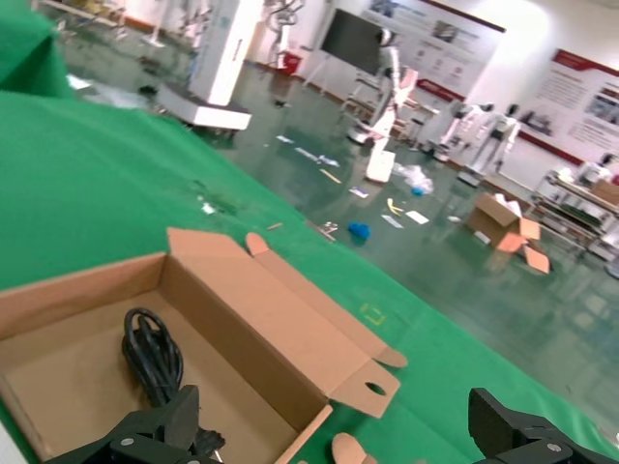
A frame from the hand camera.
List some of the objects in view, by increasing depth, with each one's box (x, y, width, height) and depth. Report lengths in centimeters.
coiled black cable: [122, 307, 103, 149]; 33.8 cm
open brown cardboard box: [0, 229, 406, 235]; 37.1 cm
open brown cardboard box: [466, 193, 83, 81]; 373.6 cm
white paper scrap: [406, 211, 23, 14]; 374.6 cm
metal cart: [525, 171, 94, 81]; 553.2 cm
red and white poster: [521, 50, 98, 113]; 565.3 cm
red and white poster: [362, 0, 143, 102]; 615.3 cm
black display screen: [321, 9, 60, 65]; 623.4 cm

